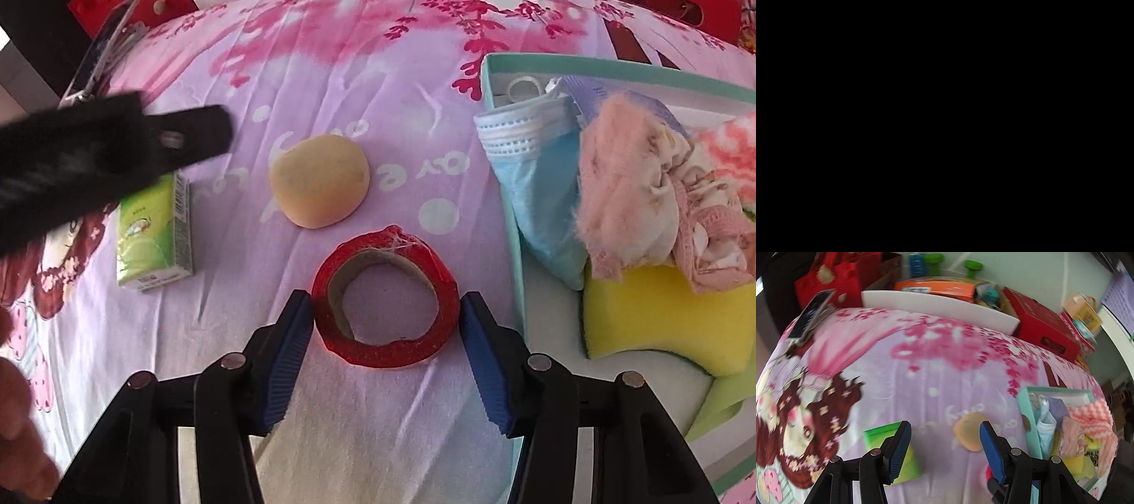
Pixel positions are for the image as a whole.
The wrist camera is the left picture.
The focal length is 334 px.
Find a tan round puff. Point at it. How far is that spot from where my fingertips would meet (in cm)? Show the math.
Where the fingertips would meet: at (384, 301), depth ≈ 12.9 cm
Tan round puff: at (320, 180), depth ≈ 15.5 cm
Ahead = object depth − fingertip depth = 15.5 − 12.9 = 2.6 cm
Right of the fingertips ≈ -3.0 cm
Down from the fingertips ≈ -5.0 cm
Distance = √(ahead² + right² + down²) = √(2.6² + (-3.0)² + (-5.0)²) = 6.4 cm
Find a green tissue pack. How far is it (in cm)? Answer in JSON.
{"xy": [156, 239], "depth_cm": 14.5}
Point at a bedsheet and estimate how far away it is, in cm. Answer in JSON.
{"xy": [322, 56], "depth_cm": 22.1}
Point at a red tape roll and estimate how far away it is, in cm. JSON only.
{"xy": [384, 305], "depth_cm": 13.8}
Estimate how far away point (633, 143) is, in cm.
6.7
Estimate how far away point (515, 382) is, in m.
0.070
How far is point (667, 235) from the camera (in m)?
0.075
